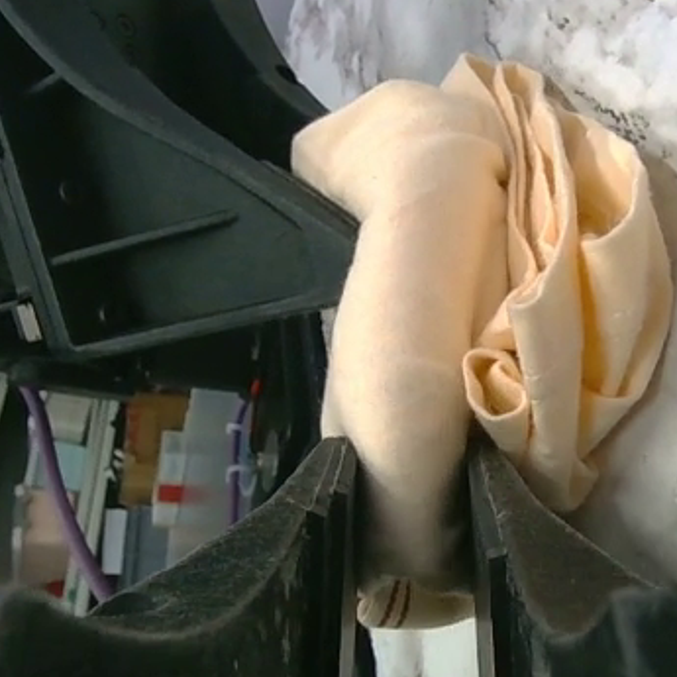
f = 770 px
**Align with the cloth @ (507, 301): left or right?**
right

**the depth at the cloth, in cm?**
about 13.2 cm

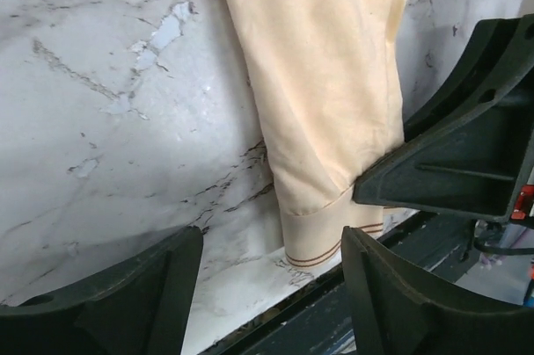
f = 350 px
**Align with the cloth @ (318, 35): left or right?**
right

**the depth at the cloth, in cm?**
about 13.9 cm

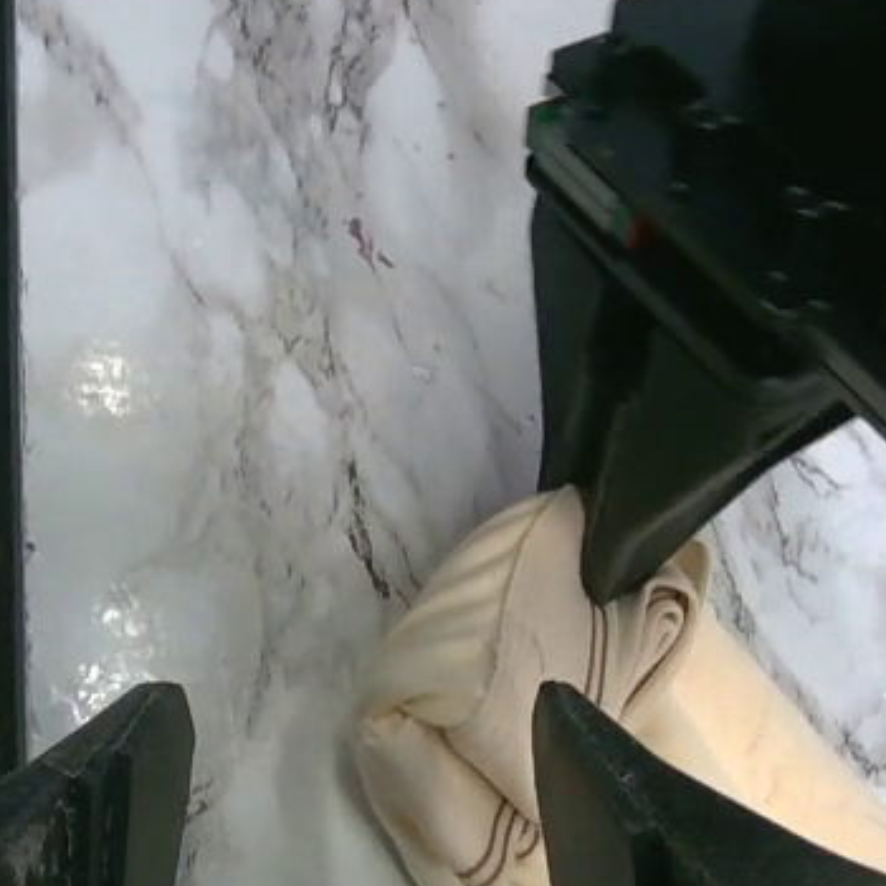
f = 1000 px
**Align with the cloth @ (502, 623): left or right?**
right

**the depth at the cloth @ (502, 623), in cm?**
about 17.3 cm

